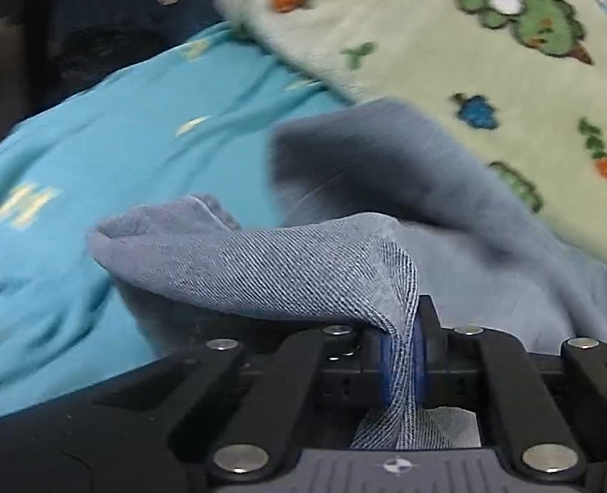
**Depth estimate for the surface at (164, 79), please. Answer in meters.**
0.571

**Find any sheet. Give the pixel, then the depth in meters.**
(80, 177), 0.417 meters

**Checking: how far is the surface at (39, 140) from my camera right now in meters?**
0.435

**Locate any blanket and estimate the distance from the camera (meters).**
(540, 49), 0.553 meters

